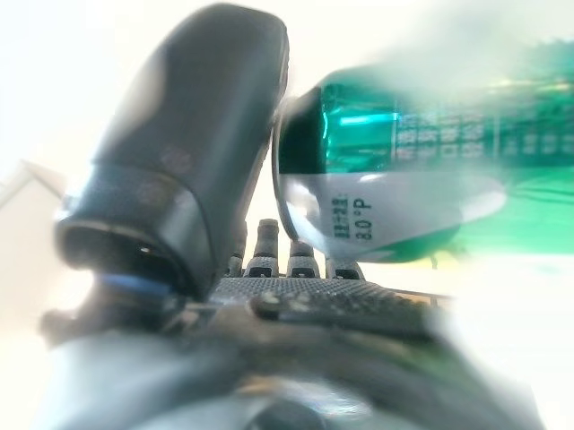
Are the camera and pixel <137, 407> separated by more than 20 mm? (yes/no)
Yes

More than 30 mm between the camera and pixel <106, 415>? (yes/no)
Yes

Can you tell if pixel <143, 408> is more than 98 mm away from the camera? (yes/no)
No

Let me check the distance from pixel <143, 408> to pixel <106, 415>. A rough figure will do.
The vector from pixel <143, 408> to pixel <106, 415> has a length of 7 mm.

